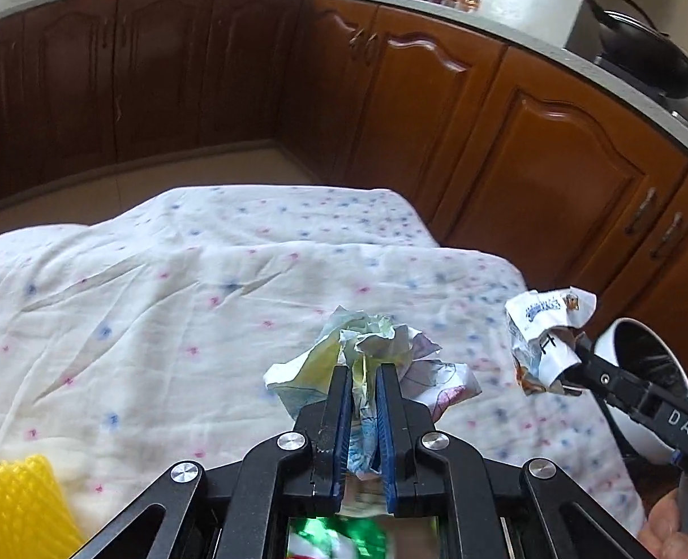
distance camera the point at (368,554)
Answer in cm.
roughly 12.9 cm
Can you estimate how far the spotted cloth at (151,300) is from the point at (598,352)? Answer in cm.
roughly 44.5 cm
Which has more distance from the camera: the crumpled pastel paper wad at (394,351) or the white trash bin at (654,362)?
the white trash bin
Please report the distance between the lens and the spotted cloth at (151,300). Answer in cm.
roughly 24.2 cm
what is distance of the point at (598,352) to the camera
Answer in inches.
roughly 12.2 in
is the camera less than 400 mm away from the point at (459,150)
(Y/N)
N
